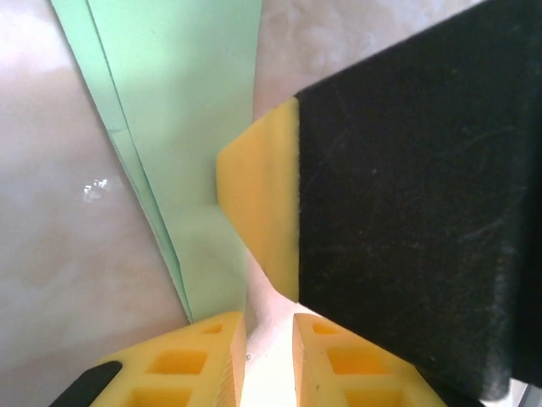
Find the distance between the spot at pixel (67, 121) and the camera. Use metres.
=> Looks like 0.069 metres.
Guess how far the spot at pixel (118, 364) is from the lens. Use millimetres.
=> About 62 millimetres.
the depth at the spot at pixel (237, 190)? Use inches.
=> Somewhere near 2.9 inches.
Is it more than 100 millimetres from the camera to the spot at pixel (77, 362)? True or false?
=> False.
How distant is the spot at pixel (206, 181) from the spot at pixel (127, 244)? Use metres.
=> Somewhere around 0.025 metres.
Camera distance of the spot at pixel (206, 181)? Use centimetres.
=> Estimated at 8.9 centimetres.
